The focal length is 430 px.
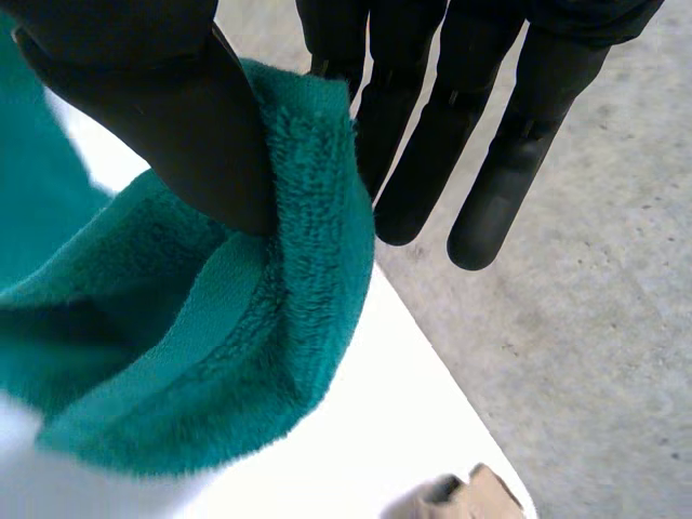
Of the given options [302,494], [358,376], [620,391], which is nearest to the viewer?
[302,494]

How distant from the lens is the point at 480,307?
67.5cm

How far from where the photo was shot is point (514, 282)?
0.648 metres

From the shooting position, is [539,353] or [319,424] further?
[539,353]

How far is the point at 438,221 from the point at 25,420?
582 millimetres

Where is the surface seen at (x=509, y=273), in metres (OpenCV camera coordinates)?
(0.255, 0.026, 0.648)

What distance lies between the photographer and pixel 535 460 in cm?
66.2

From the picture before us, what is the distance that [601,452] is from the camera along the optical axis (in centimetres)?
61.7

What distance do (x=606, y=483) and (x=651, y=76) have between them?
1.876 ft

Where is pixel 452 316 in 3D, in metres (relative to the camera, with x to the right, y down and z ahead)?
(0.180, 0.098, 0.696)

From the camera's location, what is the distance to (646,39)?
0.541 metres

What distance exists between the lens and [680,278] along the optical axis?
55.2cm

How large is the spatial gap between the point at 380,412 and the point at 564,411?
329 millimetres

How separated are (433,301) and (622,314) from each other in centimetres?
26.8

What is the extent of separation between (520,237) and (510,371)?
0.690 ft

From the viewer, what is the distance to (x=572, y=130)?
58.9cm

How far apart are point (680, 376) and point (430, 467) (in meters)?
0.365

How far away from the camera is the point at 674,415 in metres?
0.573

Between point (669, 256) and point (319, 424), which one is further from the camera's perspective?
point (669, 256)

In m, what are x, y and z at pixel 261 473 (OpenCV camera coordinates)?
(-0.063, 0.167, 0.327)

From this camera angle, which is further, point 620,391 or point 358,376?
point 620,391

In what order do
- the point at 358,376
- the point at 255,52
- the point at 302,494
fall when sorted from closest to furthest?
the point at 302,494
the point at 358,376
the point at 255,52

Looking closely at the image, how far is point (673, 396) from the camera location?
1.872ft
